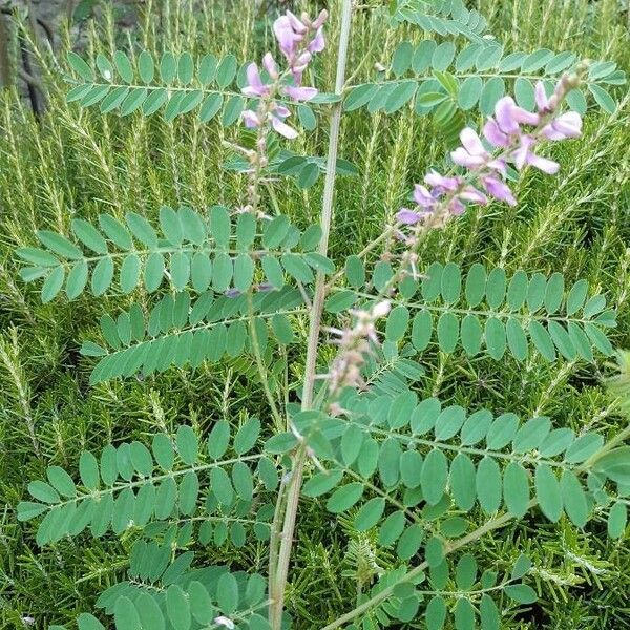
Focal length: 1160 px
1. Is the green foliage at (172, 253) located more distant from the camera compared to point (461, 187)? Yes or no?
yes
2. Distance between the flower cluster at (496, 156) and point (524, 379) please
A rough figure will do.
around 255 millimetres
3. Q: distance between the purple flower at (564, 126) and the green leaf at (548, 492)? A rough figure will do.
around 147 millimetres
